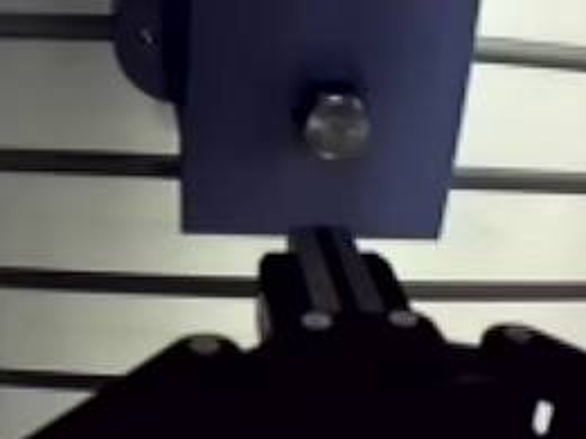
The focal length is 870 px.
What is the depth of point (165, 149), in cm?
30.3
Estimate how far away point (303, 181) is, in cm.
23.0
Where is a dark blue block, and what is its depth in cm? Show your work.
Position in the image: (316, 7)
Edge pixels: (186, 77), (463, 90)
Span in pixels = √((463 - 186)² + (90 - 77)²) = 277 px
Real span ≈ 7.3 cm
Distance = focal length · real span / span in pixels = 870 · 7.3 / 277 = 22.9 cm
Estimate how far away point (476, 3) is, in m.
0.207
